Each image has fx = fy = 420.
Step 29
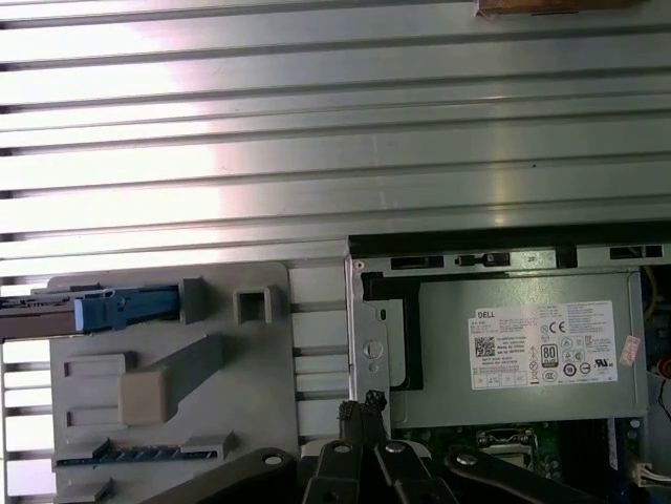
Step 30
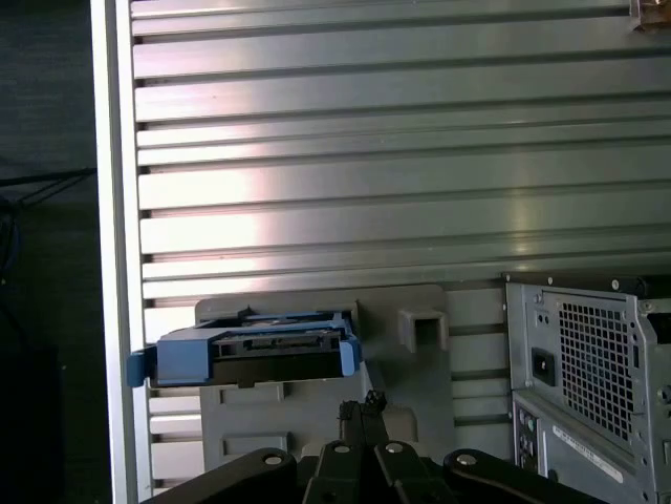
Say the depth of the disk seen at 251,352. 21.3 centimeters.
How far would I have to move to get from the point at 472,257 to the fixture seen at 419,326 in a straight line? 8.0 centimeters.
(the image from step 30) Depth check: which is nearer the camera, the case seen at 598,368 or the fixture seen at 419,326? The case.
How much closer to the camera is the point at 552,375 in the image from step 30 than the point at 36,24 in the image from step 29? 8.0 centimeters.
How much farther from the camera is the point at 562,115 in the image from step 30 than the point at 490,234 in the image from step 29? 16.2 centimeters.
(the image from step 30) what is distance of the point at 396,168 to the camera 36.9 centimeters.
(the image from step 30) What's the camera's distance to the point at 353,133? 37.0 centimeters.
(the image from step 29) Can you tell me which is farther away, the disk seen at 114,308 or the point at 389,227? The point at 389,227.
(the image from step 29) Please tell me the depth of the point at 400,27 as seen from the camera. 38.0 centimeters.
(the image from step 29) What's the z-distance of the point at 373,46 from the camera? 38.0 centimeters.
